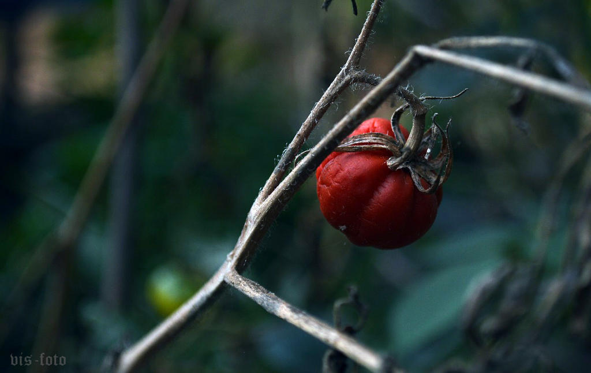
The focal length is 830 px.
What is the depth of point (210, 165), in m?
0.719
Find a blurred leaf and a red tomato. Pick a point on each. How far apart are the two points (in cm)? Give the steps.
Blurred leaf: at (432, 305), depth ≈ 54.7 cm
Red tomato: at (374, 196), depth ≈ 29.5 cm
Offset in the image plane ≈ 9.7 cm
Depth offset = 54.7 - 29.5 = 25.2 cm
Straight-line distance = sqrt(offset in the image plane^2 + depth offset^2) = sqrt(9.7^2 + 25.2^2) = 27.0 cm
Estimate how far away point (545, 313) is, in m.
0.447
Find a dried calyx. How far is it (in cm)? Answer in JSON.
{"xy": [413, 145], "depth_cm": 29.0}
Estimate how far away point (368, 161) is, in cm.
29.7
